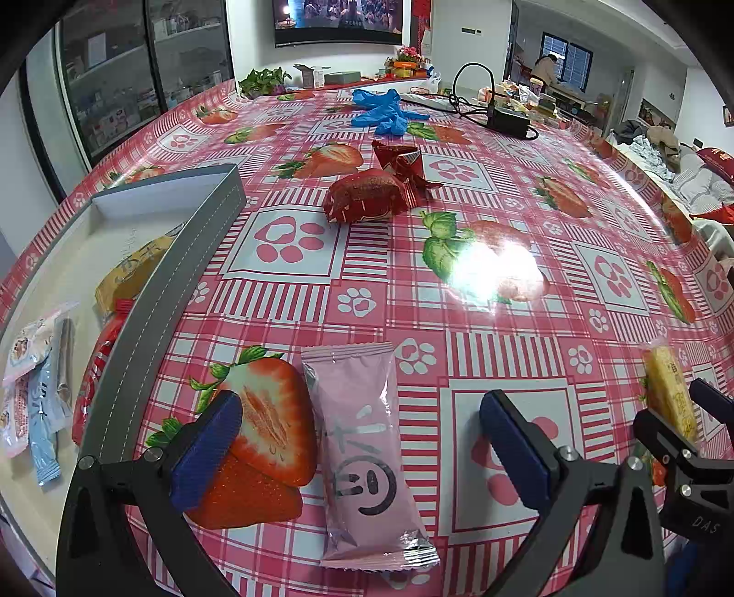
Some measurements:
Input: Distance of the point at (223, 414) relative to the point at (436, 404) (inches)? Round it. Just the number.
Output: 3
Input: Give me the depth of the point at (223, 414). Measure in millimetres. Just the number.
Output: 90
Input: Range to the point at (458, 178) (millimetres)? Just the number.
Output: 225
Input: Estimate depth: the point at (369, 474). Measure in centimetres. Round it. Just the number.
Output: 8
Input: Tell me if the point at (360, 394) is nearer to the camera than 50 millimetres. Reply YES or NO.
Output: NO
